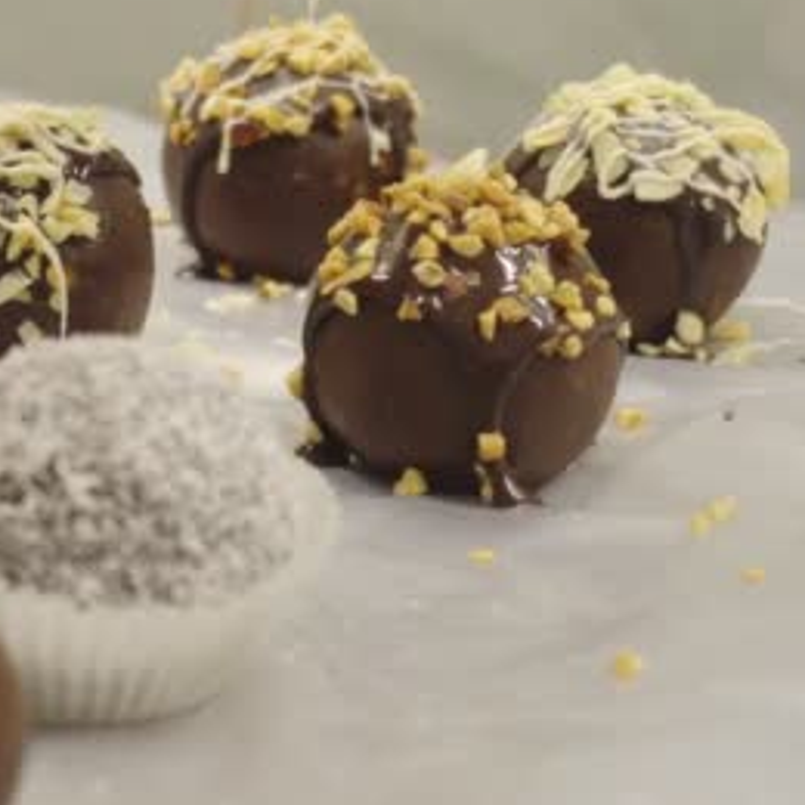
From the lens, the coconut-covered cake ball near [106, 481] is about 36 cm away.
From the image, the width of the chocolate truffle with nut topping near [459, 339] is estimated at 4 cm.
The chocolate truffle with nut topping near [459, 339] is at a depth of 43 cm.
